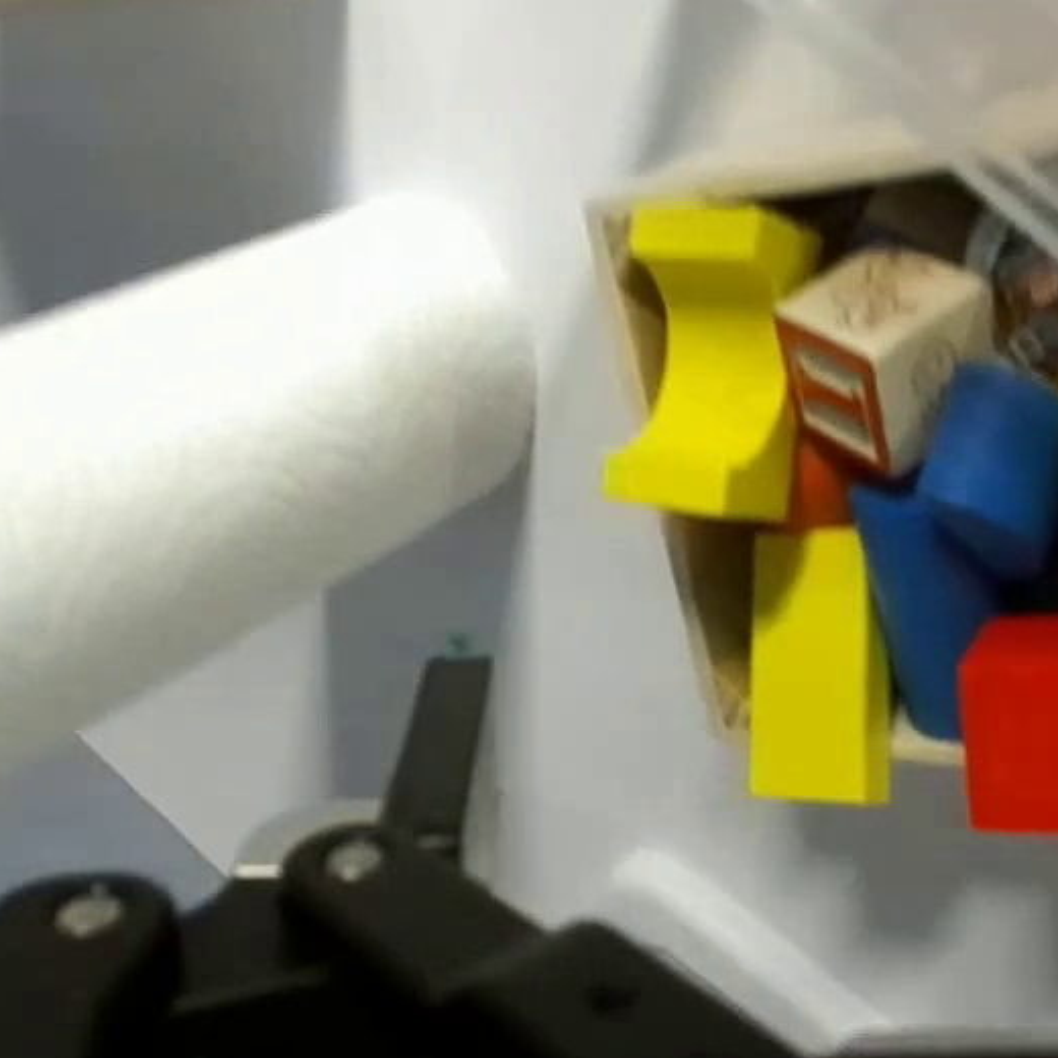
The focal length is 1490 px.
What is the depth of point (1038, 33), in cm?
31.7
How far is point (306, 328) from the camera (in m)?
0.366
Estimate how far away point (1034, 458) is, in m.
0.285
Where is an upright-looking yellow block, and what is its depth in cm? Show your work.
Position in the image: (820, 664)
Opposite edges: (820, 530), (820, 802)
Apparent size = 802 − 530 = 272 px
Physical size ≈ 6.1 cm
Distance = focal length × physical size ÷ apparent size = 1490 × 6.1 ÷ 272 = 33.4 cm
